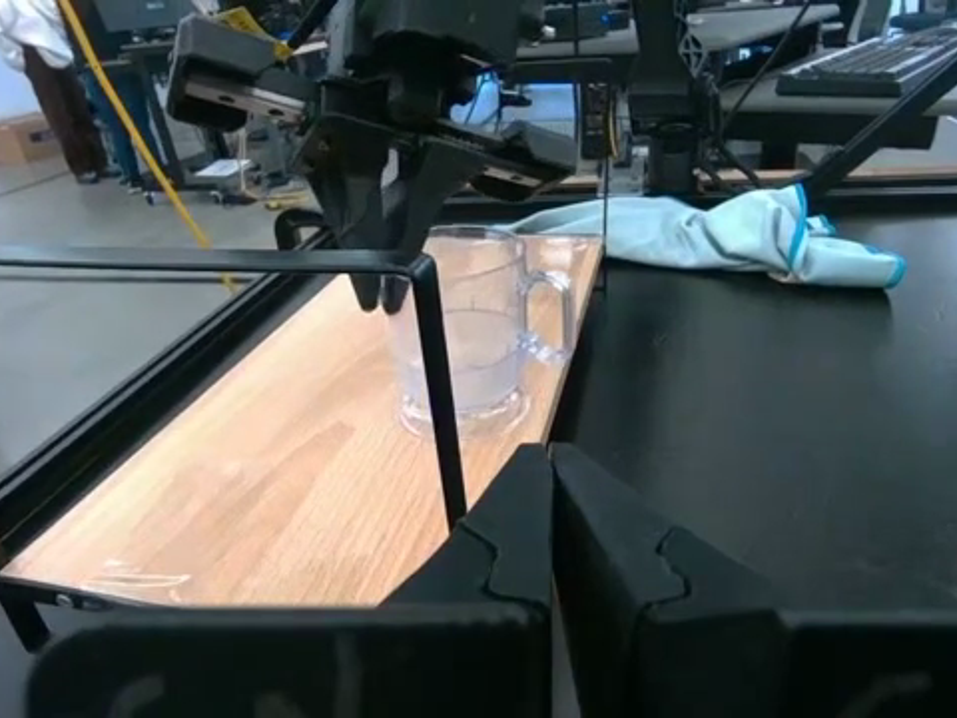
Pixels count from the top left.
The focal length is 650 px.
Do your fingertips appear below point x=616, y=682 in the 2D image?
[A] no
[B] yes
A
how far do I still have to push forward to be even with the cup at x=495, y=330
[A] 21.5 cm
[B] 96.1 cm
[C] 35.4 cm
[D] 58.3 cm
A
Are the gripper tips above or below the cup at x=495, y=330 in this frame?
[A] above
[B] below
B
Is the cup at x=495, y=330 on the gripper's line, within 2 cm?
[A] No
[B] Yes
A
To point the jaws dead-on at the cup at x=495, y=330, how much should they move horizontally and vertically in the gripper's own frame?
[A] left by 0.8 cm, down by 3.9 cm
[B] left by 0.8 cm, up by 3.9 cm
A
